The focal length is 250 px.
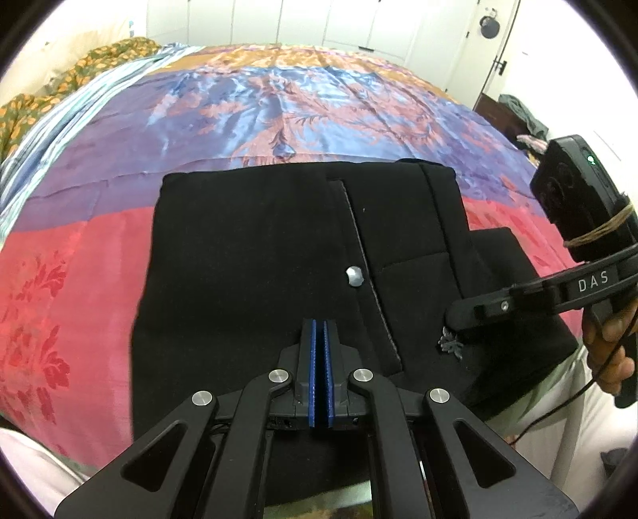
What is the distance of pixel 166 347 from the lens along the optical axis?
12.8 centimetres

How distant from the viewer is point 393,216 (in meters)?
0.175

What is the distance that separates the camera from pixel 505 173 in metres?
0.396

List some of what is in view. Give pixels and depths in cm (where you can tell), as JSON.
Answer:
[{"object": "silver button", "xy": [353, 276], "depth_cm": 15.5}, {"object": "shiny bedspread", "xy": [278, 104], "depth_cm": 37.0}, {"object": "small silver ornament", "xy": [450, 344], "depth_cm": 14.2}, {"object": "green-orange blanket", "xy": [60, 80]}]

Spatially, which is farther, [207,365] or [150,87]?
[150,87]

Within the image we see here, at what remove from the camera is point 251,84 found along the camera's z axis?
1.418 feet

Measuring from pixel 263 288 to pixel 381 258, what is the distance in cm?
7.9

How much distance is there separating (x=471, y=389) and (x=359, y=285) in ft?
0.366

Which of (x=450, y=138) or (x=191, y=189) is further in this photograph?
(x=450, y=138)

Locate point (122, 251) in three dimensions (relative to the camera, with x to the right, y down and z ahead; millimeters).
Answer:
(-168, -11, 165)

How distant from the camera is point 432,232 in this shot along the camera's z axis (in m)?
0.173

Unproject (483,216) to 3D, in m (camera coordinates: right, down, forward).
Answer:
(0.226, -0.064, 0.274)

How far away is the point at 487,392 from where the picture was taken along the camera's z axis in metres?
0.129

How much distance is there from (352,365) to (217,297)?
0.093 meters

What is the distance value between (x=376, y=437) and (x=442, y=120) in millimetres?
662

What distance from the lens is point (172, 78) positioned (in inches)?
17.80

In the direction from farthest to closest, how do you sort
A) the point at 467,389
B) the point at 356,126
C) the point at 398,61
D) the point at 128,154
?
the point at 398,61 → the point at 356,126 → the point at 128,154 → the point at 467,389

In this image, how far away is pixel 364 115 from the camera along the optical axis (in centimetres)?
39.3
